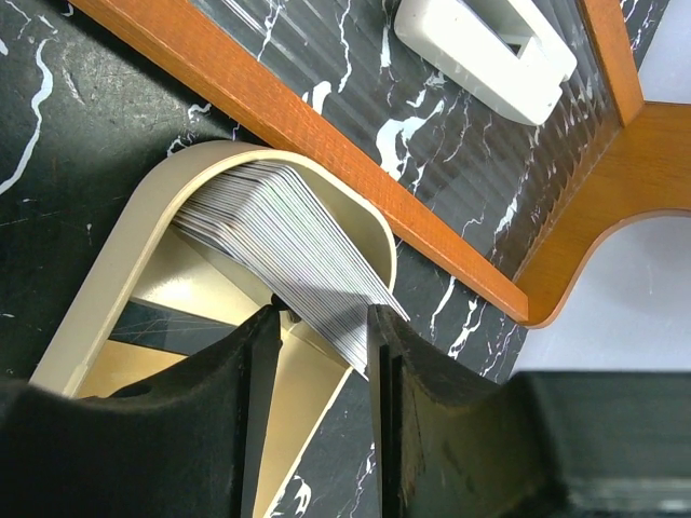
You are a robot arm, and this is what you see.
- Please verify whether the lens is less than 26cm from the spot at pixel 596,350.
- Nope
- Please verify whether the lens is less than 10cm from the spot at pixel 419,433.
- Yep
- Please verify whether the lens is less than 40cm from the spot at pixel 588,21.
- Yep
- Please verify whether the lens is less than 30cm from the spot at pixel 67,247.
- Yep
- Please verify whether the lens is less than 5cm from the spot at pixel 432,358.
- Nope
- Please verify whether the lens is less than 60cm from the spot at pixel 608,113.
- Yep
